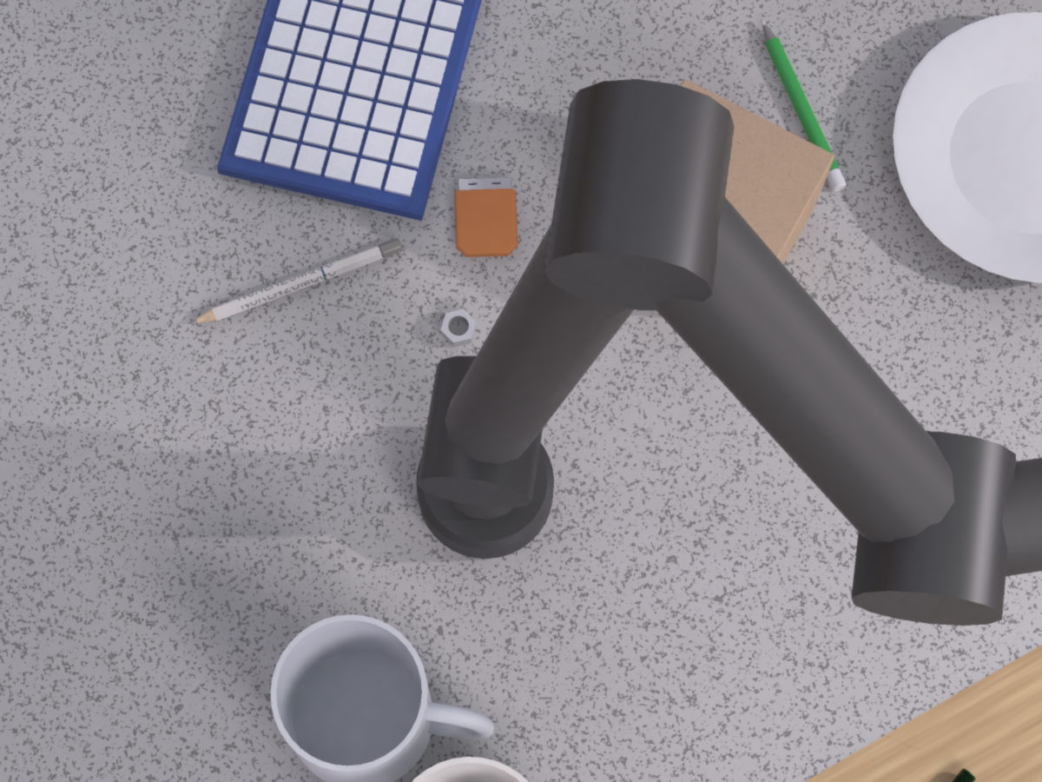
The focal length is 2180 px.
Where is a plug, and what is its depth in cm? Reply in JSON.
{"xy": [485, 217], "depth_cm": 133.9}
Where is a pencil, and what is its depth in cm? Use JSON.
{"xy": [301, 281], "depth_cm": 132.6}
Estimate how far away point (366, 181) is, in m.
1.33
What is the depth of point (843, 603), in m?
1.28
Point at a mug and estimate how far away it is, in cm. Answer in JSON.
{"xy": [360, 702], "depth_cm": 126.1}
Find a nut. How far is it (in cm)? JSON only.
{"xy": [457, 317], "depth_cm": 132.2}
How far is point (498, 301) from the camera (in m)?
1.33
